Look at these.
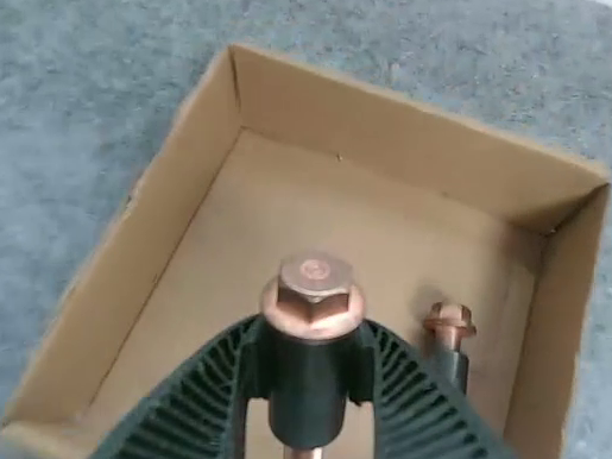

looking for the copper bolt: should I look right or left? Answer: Right.
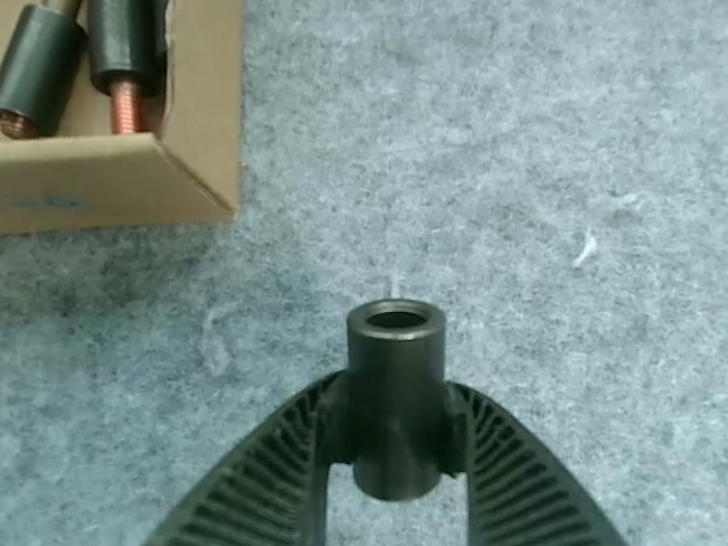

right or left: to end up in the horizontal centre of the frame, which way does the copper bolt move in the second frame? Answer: Right.
